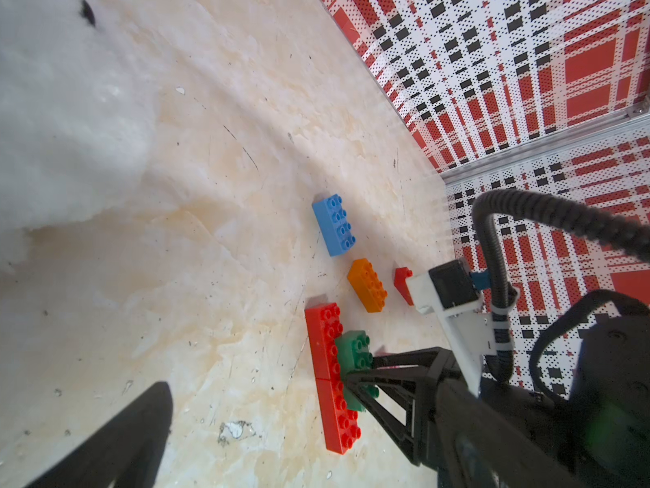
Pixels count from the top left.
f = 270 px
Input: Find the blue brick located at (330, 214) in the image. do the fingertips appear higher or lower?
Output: Lower.
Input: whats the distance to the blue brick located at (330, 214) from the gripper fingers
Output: 9.4 inches.
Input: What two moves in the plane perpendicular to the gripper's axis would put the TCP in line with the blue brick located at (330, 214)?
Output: 1.3 inches to the right; 1.2 inches down.
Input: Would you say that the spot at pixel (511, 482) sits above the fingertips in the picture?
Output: No.
